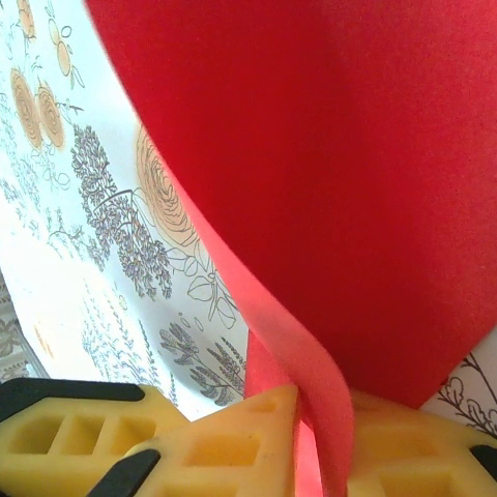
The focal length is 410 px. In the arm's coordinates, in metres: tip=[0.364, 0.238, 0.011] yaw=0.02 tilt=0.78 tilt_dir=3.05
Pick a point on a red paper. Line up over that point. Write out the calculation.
Red paper: pixel (395, 161)
Going straight down, the gripper lands at: (323, 395)
Offset right in the image ≈ 0.017 m
Offset up in the image ≈ 0.057 m
Image right, in the arm's axes = (cos(yaw), sin(yaw)) = (cos(0.02), sin(0.02)) = (1.000, 0.020)
Image up, in the arm's axes = (-sin(yaw), cos(yaw)) = (-0.020, 1.000)
Move = offset right × image right + offset up × image up = 0.017 × (1.000, 0.020) + 0.057 × (-0.020, 1.000) = (0.016, 0.057) m
New position = tip + move = (0.364, 0.238) + (0.016, 0.057) = (0.380, 0.295) m
Length of the move = √(0.016² + 0.057²) = 0.059 m
Lined up to begin with (within 0.02 m)? 0.059 ≥ 0.02, so no
